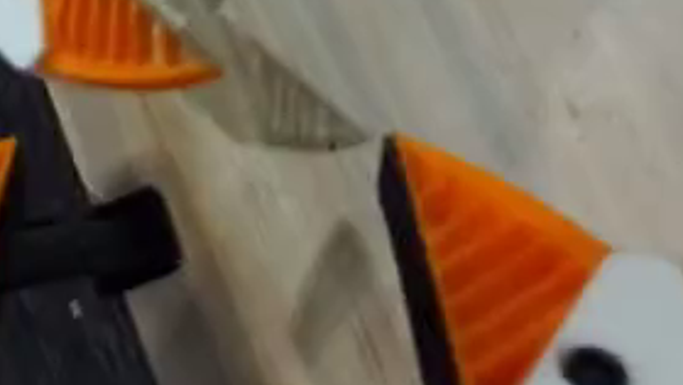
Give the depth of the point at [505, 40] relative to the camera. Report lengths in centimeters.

41.6 centimeters

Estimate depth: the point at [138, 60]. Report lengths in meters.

0.260 meters

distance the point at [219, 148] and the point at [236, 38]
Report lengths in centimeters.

5.7 centimeters

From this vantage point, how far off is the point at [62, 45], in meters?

0.261 meters

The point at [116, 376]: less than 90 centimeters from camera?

No

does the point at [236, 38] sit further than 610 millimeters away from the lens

No

